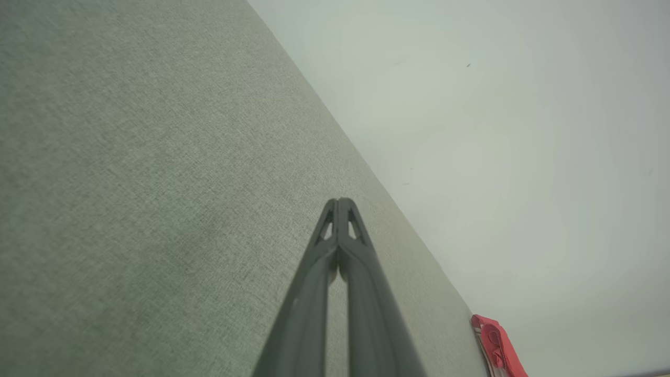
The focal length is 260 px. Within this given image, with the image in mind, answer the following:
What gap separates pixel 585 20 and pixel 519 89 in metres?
0.158

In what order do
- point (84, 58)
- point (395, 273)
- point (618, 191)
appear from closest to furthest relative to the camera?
point (84, 58)
point (395, 273)
point (618, 191)

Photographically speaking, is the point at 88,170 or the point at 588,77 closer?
the point at 88,170

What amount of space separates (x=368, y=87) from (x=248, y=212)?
0.462m

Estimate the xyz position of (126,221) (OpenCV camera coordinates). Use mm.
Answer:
(-117, 18, 139)

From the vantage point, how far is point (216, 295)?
159 millimetres

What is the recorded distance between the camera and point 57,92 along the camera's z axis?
0.139 m

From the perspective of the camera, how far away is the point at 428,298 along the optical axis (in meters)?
0.450

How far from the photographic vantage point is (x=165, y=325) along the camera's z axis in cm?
13.2

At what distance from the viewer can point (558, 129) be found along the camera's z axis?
559mm

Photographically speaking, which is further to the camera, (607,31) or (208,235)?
(607,31)

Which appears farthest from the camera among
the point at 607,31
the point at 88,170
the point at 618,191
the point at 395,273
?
the point at 618,191

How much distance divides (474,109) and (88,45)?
62.4 cm

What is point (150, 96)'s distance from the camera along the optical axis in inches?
7.32

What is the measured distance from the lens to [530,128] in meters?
0.565

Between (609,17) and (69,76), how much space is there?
0.793m

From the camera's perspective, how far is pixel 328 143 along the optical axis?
415 millimetres

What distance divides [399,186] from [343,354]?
0.513m

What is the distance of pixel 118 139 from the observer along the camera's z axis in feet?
0.506

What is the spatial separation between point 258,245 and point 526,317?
105.1 cm

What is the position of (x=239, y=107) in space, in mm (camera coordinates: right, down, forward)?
(-99, -85, 268)

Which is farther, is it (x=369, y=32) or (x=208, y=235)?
(x=369, y=32)

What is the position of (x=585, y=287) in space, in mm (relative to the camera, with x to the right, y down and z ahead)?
(790, 312, 748)
